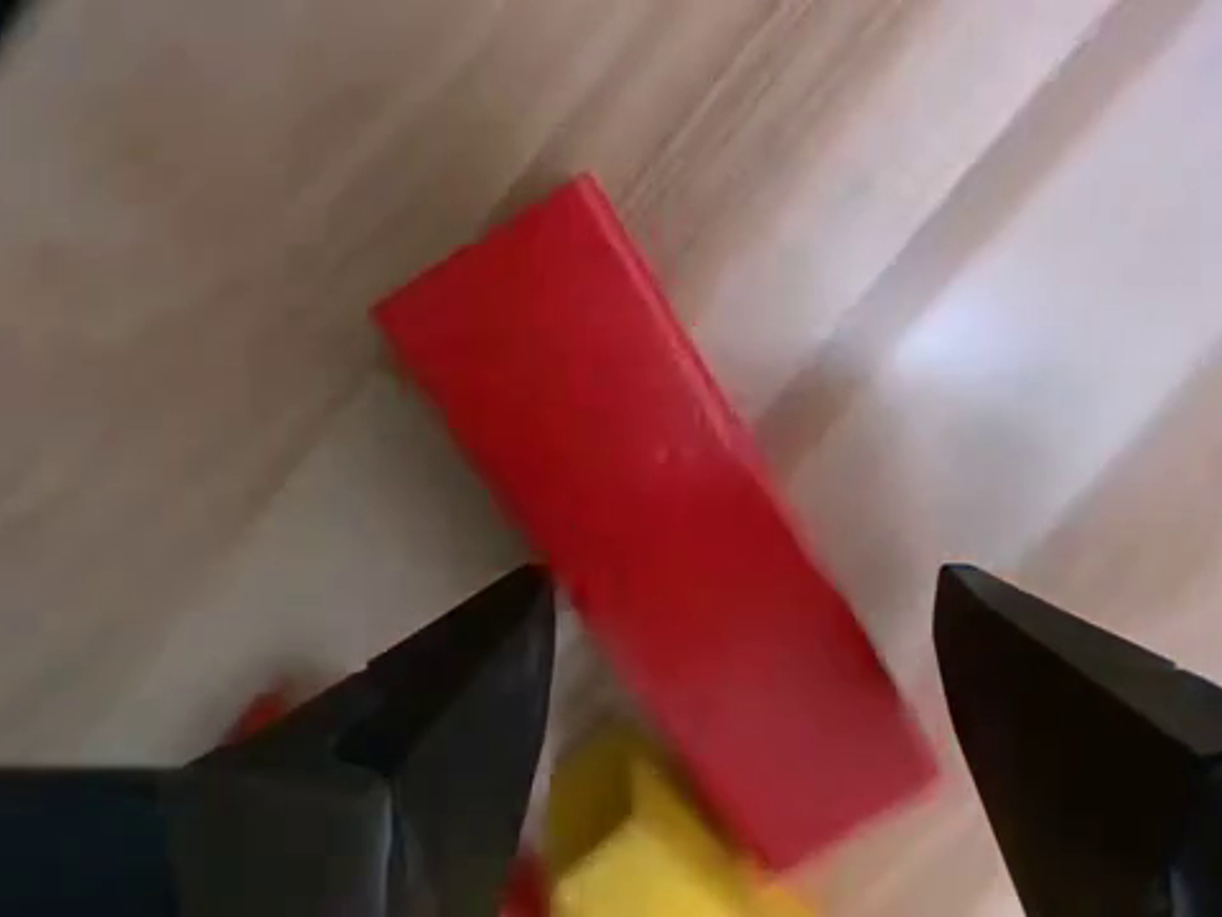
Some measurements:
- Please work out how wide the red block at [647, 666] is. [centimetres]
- 2.8 centimetres
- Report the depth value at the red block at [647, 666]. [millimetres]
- 102 millimetres
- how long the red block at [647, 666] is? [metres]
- 0.089 metres
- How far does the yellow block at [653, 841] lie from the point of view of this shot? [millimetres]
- 98 millimetres
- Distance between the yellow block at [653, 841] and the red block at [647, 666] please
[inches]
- 0.8 inches
